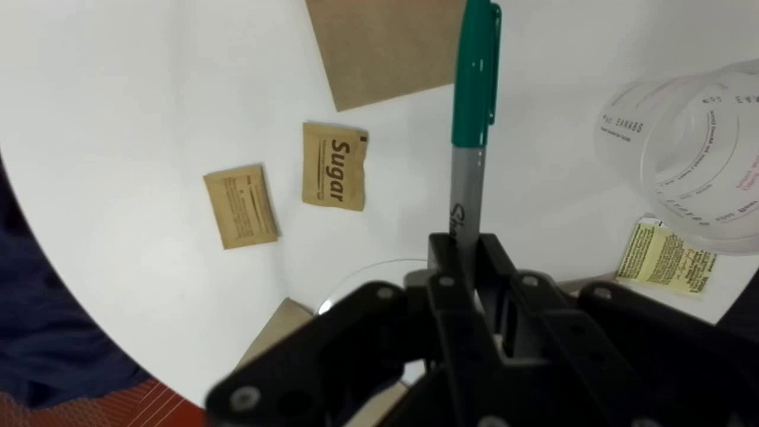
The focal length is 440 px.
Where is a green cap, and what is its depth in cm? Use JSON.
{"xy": [474, 89], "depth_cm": 14.6}
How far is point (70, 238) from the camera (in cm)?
36.7
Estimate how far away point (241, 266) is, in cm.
36.0
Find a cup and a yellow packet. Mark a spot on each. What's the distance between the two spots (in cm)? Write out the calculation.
Cup: at (705, 160), depth ~ 28.5 cm
Yellow packet: at (664, 255), depth ~ 32.4 cm
Difference in the image plane ~ 6.6 cm
Depth difference = 32.4 - 28.5 = 3.9 cm
Straight-line distance = sqrt(difference in the image plane**2 + depth difference**2) = sqrt(6.6**2 + 3.9**2) = 7.7 cm
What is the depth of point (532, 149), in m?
0.31
